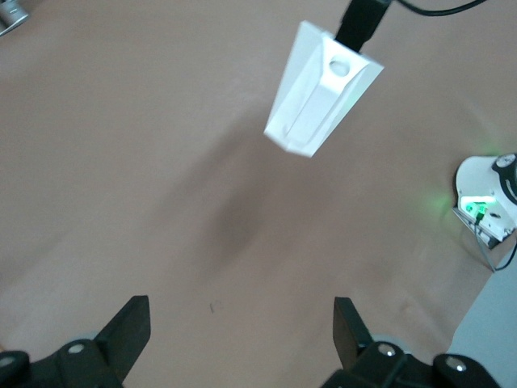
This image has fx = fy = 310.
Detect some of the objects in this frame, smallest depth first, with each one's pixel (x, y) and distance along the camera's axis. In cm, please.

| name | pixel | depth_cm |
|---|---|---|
| white electronic device | [323, 78] | 32.2 |
| white electronic device | [486, 187] | 71.8 |

